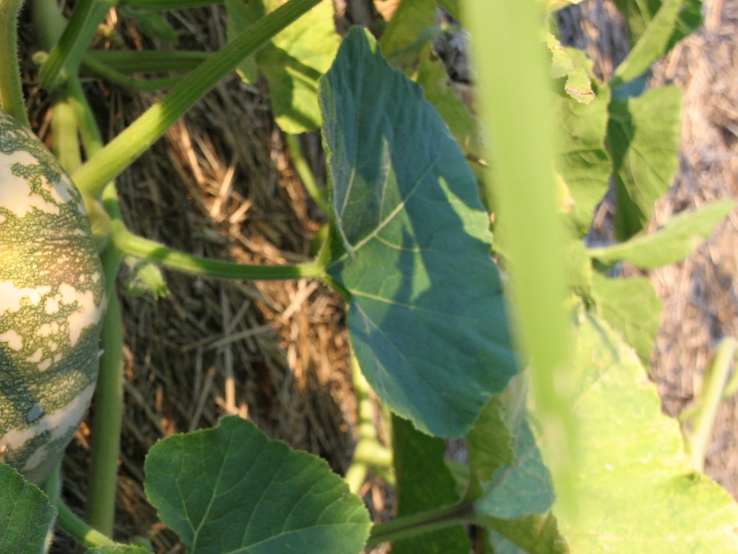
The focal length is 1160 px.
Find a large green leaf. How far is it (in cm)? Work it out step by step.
Position in the image: (411, 248)
Edge pixels: (356, 27), (457, 434)
Size in pixels = sqrt((457 - 356)**2 + (434 - 27)**2) = 419 px
Real size ~ 22.5 cm
Distance from the camera = focal length * real size / size in pixels = 1160 * 22.5 / 419 = 62.3 cm
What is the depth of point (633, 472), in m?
0.69
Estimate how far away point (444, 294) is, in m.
0.62
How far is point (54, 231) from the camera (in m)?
0.52
